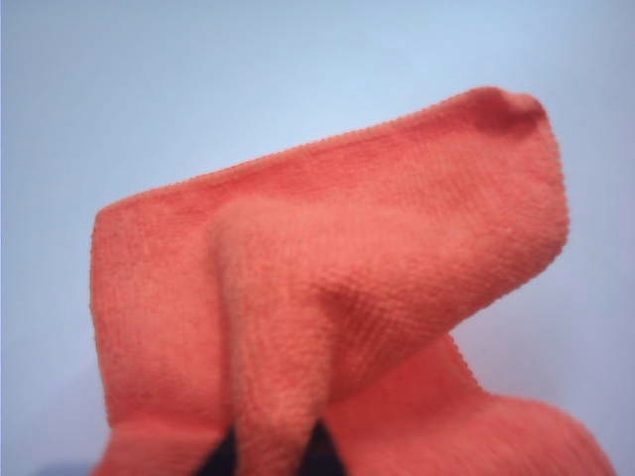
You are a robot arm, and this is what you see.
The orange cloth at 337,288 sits 10.7 centimeters from the camera.
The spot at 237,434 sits 8.4 centimeters from the camera.
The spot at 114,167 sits 22.5 centimeters from the camera.
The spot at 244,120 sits 24.7 centimeters from the camera.
